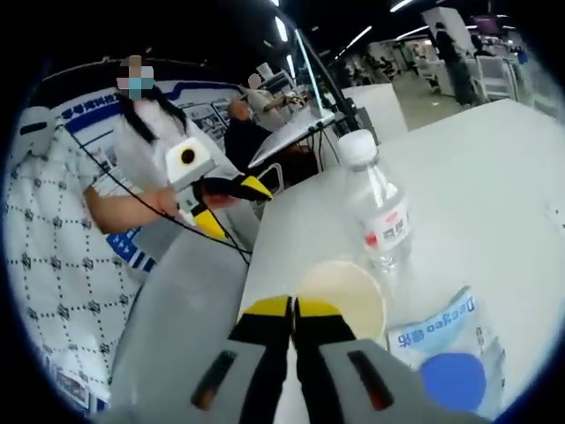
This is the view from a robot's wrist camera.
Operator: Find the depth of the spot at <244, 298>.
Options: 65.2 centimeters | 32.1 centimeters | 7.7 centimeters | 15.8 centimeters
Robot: 32.1 centimeters
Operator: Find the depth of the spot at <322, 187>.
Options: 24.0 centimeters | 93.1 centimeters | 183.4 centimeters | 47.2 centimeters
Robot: 47.2 centimeters
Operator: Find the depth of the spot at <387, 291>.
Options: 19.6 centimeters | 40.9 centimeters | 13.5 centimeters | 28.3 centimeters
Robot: 19.6 centimeters
